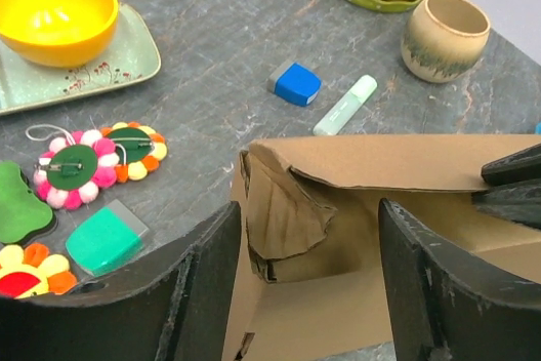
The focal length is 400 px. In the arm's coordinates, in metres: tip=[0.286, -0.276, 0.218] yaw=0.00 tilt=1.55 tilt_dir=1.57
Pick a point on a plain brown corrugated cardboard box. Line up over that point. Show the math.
Plain brown corrugated cardboard box: at (309, 293)
Where the gripper would land: (309, 211)
Gap right in the image: about 0.006 m
Gap up in the image: about -0.020 m
Image right, in the arm's axes = (cos(yaw), sin(yaw)) = (cos(0.00), sin(0.00)) = (1.000, 0.000)
Image up, in the arm's axes = (-sin(yaw), cos(yaw)) = (0.000, 1.000)
Move = gap right * image right + gap up * image up = 0.006 * (1.000, 0.000) + (-0.020) * (0.000, 1.000) = (0.006, -0.020) m
Target = tip + move = (0.286, -0.276) + (0.006, -0.020) = (0.292, -0.296) m
Distance to move = sqrt(0.006^2 + (-0.020)^2) = 0.021 m
Lined up already (within 0.02 m)? 0.021 >= 0.02, so no
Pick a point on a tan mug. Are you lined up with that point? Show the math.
Tan mug: at (448, 29)
Where the gripper would land: (309, 211)
Gap right in the image: about 0.181 m
Gap up in the image: about 0.327 m
Image right, in the arm's axes = (cos(yaw), sin(yaw)) = (cos(0.00), sin(0.00)) = (1.000, 0.000)
Image up, in the arm's axes = (-sin(yaw), cos(yaw)) = (0.000, 1.000)
Move = gap right * image right + gap up * image up = 0.181 * (1.000, 0.000) + 0.327 * (0.000, 1.000) = (0.181, 0.327) m
Target = tip + move = (0.286, -0.276) + (0.181, 0.327) = (0.467, 0.051) m
Distance to move = sqrt(0.181^2 + 0.327^2) = 0.374 m
Lined up (within 0.02 m)? 0.374 >= 0.02, so no
